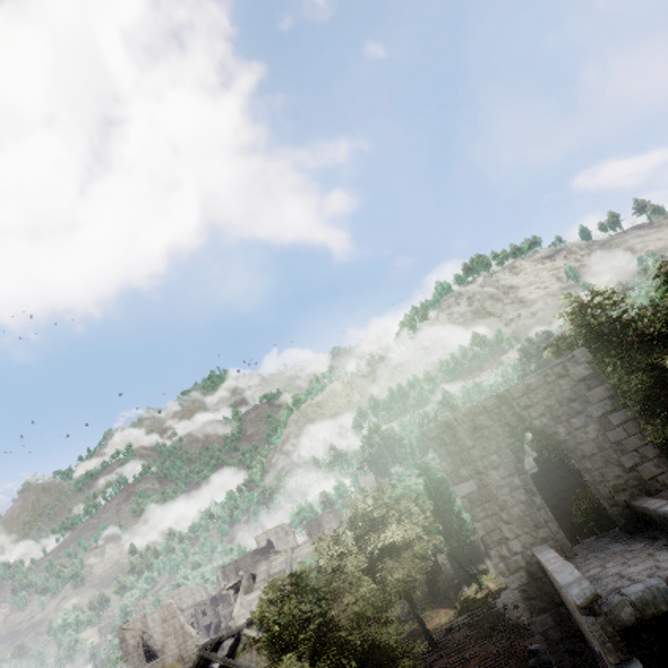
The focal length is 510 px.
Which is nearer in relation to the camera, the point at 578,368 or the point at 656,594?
the point at 656,594

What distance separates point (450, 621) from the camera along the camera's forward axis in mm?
31757

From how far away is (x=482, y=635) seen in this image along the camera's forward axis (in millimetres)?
26180

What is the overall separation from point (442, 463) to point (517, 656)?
11.7 m

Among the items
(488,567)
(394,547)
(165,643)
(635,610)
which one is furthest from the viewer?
(165,643)

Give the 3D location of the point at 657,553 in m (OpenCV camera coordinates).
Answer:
(7.72, 5.31, 13.54)

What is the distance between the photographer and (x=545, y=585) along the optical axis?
1665 cm

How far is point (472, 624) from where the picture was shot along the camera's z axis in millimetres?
28118

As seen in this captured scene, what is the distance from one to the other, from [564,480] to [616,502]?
568 cm

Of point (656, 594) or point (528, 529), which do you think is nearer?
point (656, 594)

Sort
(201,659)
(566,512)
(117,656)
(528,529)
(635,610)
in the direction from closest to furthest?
1. (635,610)
2. (528,529)
3. (566,512)
4. (201,659)
5. (117,656)

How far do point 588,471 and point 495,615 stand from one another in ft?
47.5

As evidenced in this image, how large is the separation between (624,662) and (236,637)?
1197 inches

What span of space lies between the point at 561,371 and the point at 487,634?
1562 centimetres

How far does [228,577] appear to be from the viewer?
7449cm

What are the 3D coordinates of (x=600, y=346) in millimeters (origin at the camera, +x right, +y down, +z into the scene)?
(9441, 438, 19513)

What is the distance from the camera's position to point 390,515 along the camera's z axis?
29342mm

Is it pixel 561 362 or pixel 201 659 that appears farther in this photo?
pixel 201 659

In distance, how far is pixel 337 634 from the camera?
15.5 meters

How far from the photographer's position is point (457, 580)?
41.8 meters

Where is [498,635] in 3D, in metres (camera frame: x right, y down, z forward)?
(7.56, 14.32, 25.80)

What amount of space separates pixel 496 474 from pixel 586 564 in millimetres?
3375

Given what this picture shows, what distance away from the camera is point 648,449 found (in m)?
16.9
